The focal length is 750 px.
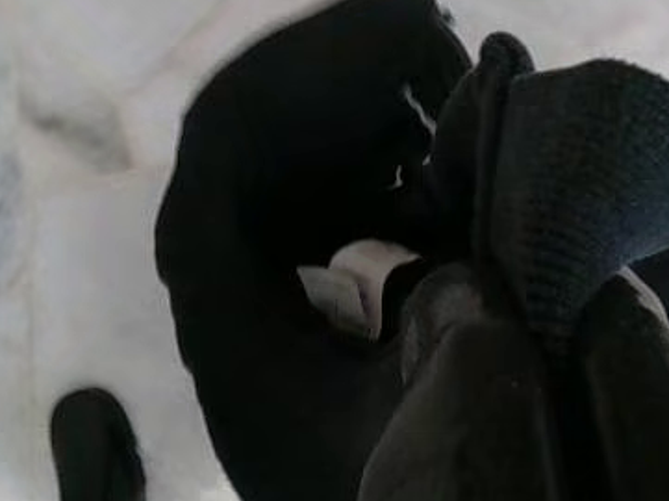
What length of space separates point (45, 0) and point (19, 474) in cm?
41.0

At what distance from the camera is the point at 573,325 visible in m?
0.07

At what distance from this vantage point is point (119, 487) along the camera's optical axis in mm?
634

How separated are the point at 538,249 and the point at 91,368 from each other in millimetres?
641

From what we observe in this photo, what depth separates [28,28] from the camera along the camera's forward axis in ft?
2.21

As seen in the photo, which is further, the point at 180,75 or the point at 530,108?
the point at 180,75

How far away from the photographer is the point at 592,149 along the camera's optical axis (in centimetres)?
7.1

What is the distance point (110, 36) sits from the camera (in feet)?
2.17

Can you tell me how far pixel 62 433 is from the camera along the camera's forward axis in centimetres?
65.4

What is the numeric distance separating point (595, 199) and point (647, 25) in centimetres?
60.7

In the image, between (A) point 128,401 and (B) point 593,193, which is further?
(A) point 128,401

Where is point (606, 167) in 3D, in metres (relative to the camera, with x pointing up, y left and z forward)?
(0.008, -0.027, 0.071)

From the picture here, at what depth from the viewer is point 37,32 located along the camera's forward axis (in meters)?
0.67

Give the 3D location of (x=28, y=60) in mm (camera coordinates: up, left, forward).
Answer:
(166, 266, 675)

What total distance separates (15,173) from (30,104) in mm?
61

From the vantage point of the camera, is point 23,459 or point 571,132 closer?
point 571,132

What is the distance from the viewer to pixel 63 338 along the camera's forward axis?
669mm

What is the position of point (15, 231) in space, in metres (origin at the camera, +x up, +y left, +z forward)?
(0.017, 0.276, 0.677)

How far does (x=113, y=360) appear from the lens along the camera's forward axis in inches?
25.97

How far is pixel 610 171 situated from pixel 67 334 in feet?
2.15
